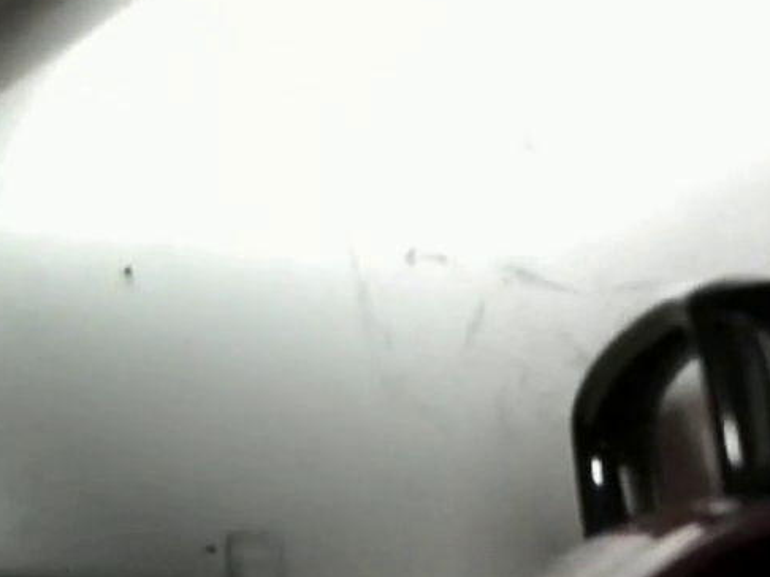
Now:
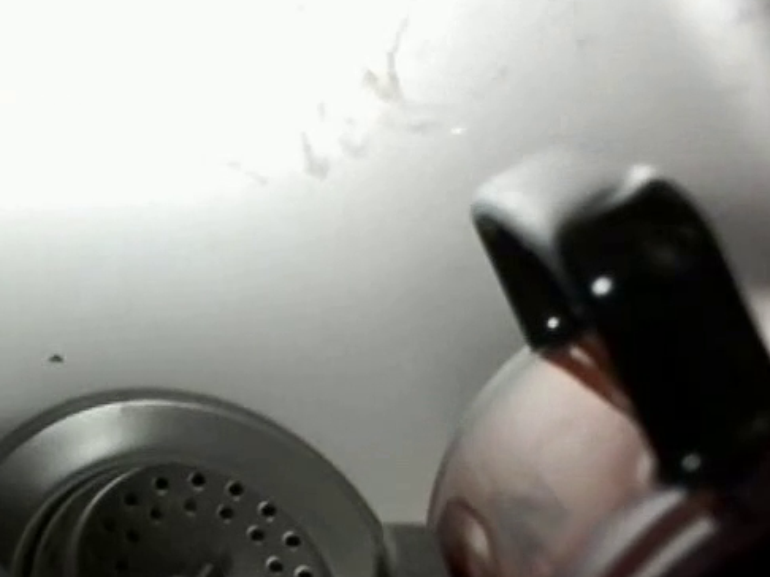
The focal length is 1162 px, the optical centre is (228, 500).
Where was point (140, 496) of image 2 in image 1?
out of view
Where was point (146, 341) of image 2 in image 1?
[301, 552]
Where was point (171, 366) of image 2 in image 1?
out of view
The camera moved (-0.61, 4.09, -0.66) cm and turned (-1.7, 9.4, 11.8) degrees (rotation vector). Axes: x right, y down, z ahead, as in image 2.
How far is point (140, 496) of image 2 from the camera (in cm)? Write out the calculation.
Match in image 1: out of view, so can't triangulate
Depth ≈ 27.4 cm
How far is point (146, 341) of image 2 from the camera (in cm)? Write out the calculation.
Match in image 1: (301, 552)
Lens distortion: small
With the camera's turn undone = (301, 552) rotated by (1.7, -9.4, -11.8) degrees = (117, 521)
Shift in y = 521 - 341 = 180 px
Pixels from centre = 521 - 500 = 21 px
Depth = (focal length × move down - pixels from centre × move ahead) / shift = (1162 × 4.09 - 21 × (-0.66)) / 180 = (4752.58 - (-13.86)) / 180 = 4766.44 / 180 = 26.5 cm
